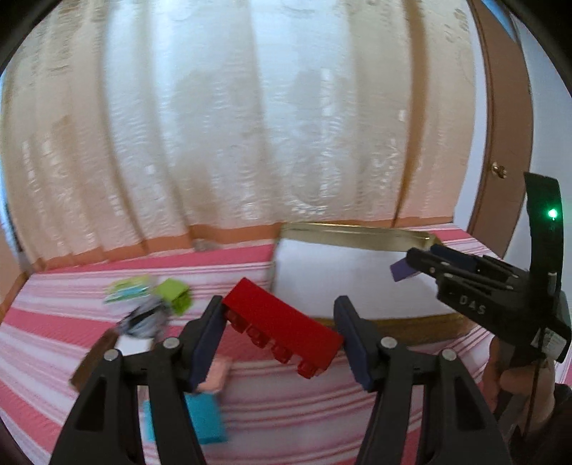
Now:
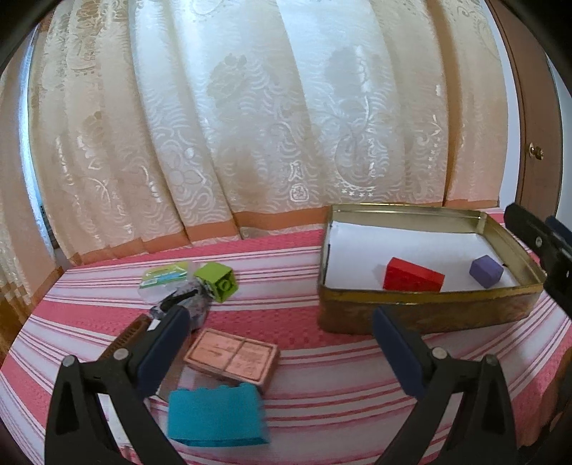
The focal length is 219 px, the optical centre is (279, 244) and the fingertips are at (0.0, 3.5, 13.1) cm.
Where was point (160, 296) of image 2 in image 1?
[124, 310]
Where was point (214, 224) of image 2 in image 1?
[170, 238]
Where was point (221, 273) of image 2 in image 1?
[180, 290]
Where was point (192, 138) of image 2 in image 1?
[153, 155]
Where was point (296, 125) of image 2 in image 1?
[253, 147]
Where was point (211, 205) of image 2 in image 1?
[168, 219]
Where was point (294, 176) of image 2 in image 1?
[247, 196]
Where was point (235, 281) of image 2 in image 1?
[191, 296]
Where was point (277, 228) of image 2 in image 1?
[230, 242]
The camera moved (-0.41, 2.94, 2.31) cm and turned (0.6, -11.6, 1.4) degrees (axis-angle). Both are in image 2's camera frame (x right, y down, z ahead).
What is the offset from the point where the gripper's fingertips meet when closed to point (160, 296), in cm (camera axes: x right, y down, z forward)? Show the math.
Same point in image 1: (124, 310)
Lens distortion: too large to triangulate
Depth ≈ 24.7 cm
Right of the camera ≈ -15.4 cm
Down from the camera ≈ 6.7 cm
Offset = (right, down, depth) − fingertips = (-15.4, 6.7, 24.7) − (0.0, 3.5, 13.1) = (-15.4, 3.2, 11.6) cm
Would closing now pinch that exact spot? no
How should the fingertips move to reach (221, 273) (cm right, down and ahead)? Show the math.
Same point in image 1: (180, 290)
Lens distortion: too large to triangulate
Depth ≈ 24.1 cm
Right of the camera ≈ -6.6 cm
Down from the camera ≈ 3.3 cm
Offset = (right, down, depth) − fingertips = (-6.6, 3.3, 24.1) − (0.0, 3.5, 13.1) = (-6.6, -0.2, 11.0) cm
Would closing now pinch that exact spot? no
